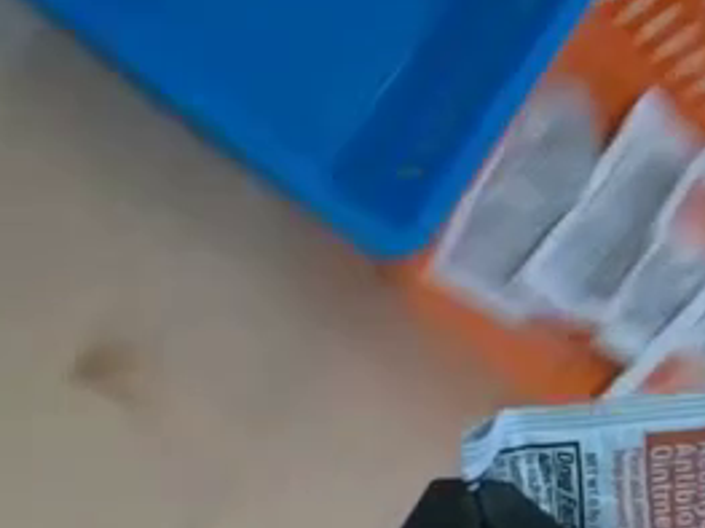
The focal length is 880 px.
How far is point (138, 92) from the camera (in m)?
0.197
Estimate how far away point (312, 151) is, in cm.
20.8
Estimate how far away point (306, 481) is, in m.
0.219
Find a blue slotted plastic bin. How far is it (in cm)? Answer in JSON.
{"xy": [341, 25], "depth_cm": 20.7}
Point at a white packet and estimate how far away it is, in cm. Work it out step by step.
Pixel: (574, 274)
Opposite edges: (552, 309), (681, 120)
Apparent span = √((681 − 552)² + (309 − 120)²) = 229 px
Physical span ≈ 6.3 cm
Depth = focal length × physical span / apparent span = 880 × 6.3 / 229 = 24.2 cm
